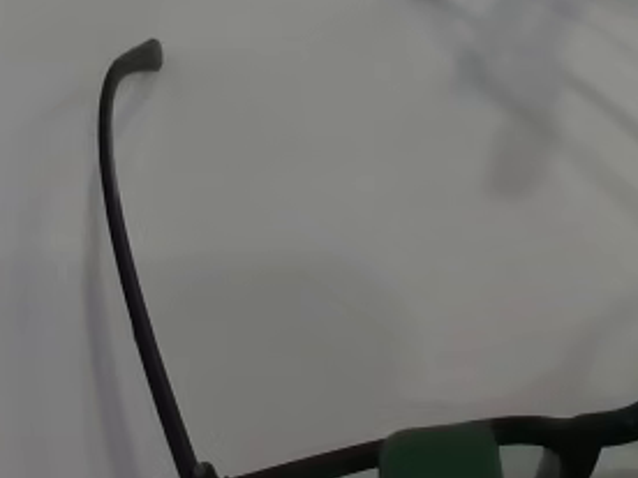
[request] The surface at x=620, y=114 and the surface at x=213, y=312: distance?
[reply] Estimated: 0.100 m.
[request] What's the camera's distance to the surface at x=551, y=1?
[reply] The camera is 0.337 m from the surface at x=551, y=1.
[request] Please determine how far apart the surface at x=477, y=12 and the surface at x=636, y=42 are.
[reply] Around 0.036 m.
[request] Next, the distance between the surface at x=498, y=5 and the surface at x=551, y=1.
[reply] Around 0.012 m.
